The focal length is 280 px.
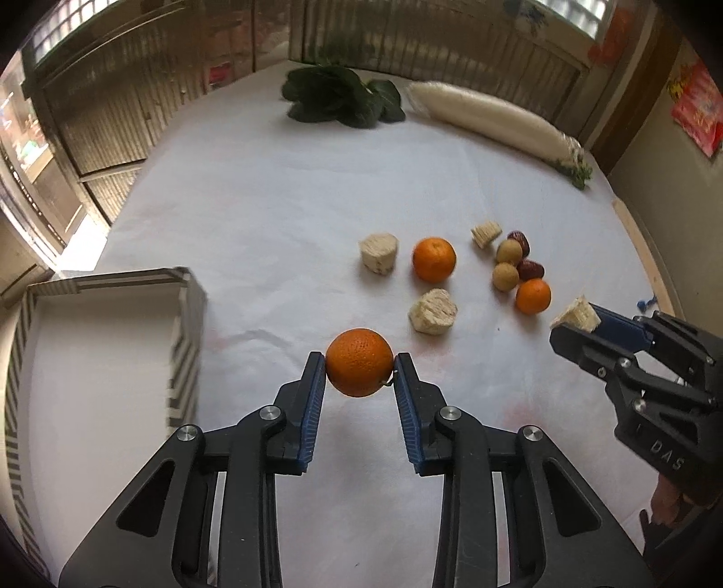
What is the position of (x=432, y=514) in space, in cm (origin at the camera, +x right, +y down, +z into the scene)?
(4.6, 13.6, 12.9)

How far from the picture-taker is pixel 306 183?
245 millimetres

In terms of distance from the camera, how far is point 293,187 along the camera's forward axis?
0.792 feet

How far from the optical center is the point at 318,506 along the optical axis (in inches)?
5.00

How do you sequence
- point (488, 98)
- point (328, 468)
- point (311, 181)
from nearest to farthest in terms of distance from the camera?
point (328, 468) → point (311, 181) → point (488, 98)

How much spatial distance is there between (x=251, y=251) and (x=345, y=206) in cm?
8.9

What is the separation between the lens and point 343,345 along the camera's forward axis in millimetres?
116

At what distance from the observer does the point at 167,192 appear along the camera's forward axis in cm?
22.7

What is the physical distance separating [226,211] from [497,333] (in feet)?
0.81

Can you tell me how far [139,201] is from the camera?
0.723 ft

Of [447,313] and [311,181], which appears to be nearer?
[447,313]

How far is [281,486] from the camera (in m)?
0.13

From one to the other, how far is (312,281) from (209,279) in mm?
79

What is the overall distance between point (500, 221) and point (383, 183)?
127 mm

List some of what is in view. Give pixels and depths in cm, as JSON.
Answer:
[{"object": "zigzag-striped cardboard box", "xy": [190, 316], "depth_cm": 14.8}]

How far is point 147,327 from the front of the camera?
0.16 metres

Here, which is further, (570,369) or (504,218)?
(504,218)

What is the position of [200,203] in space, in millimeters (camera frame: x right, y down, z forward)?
(-149, -87, 223)
